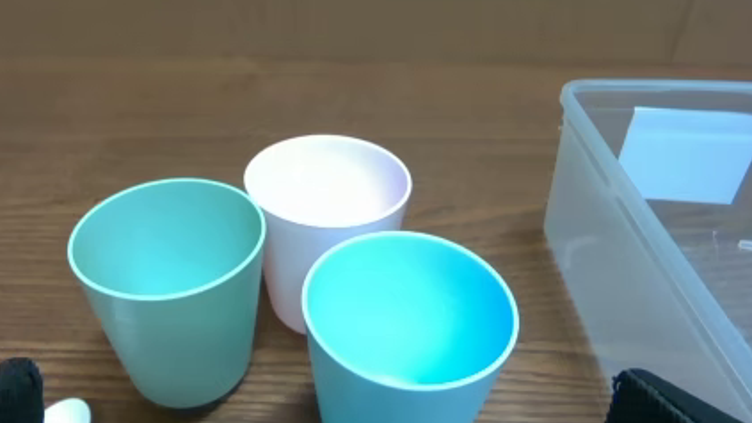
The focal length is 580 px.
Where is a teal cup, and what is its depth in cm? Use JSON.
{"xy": [164, 244], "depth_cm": 27.7}
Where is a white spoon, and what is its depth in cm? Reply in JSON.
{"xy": [70, 413], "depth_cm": 25.2}
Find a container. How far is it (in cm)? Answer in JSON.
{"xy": [722, 210], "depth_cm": 36.6}
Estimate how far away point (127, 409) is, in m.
0.261
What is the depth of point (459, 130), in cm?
48.2
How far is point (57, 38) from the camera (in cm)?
57.3
